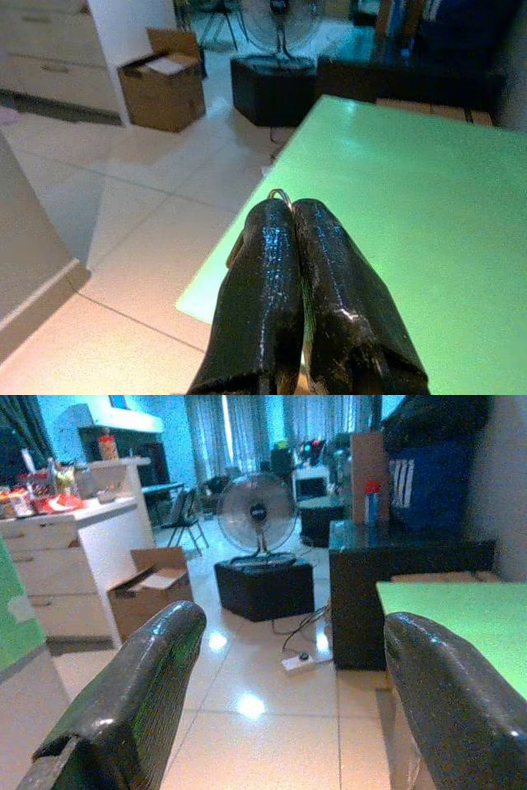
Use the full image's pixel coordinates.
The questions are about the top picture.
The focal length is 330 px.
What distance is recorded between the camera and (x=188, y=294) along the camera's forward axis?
0.333 meters

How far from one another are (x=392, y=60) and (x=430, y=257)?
75.7cm

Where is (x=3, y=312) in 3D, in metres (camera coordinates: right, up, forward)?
(-0.642, -0.286, 0.821)

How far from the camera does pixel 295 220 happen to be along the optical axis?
0.270 feet

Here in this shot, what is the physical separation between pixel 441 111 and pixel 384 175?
53.0cm

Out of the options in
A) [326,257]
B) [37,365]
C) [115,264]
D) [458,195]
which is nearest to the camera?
[326,257]

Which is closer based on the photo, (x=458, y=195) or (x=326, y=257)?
(x=326, y=257)

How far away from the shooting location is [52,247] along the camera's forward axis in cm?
89.0

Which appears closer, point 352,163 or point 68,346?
point 352,163

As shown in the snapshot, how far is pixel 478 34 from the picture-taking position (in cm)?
97.2

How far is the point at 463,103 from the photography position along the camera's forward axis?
0.903 m

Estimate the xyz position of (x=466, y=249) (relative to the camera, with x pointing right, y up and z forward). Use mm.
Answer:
(231, -62, 381)

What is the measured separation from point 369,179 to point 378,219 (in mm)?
87

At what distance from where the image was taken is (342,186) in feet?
1.560

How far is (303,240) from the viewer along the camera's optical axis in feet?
0.241

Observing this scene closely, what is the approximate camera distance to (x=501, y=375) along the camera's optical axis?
0.275 m

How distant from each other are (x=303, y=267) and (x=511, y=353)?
0.324 m
